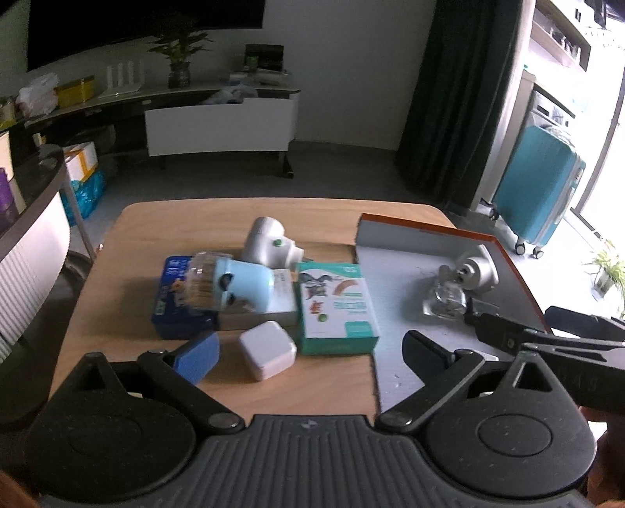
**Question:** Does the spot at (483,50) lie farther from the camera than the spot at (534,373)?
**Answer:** Yes.

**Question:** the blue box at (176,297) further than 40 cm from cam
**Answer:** No.

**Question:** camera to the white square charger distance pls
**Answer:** Approx. 22.2 cm.

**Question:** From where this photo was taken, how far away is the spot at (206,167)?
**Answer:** Approx. 129.4 cm.

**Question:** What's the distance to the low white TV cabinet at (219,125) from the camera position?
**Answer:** Approx. 97.5 cm.

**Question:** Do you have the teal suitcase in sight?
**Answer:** Yes.

